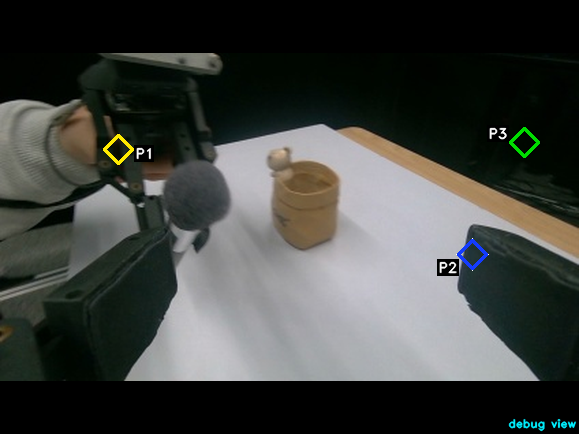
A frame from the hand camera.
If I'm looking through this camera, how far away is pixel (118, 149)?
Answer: 7.7in
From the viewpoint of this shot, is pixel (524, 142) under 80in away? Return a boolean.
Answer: True
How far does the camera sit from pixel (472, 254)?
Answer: 3.1in
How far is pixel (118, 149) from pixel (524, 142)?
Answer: 74.3in
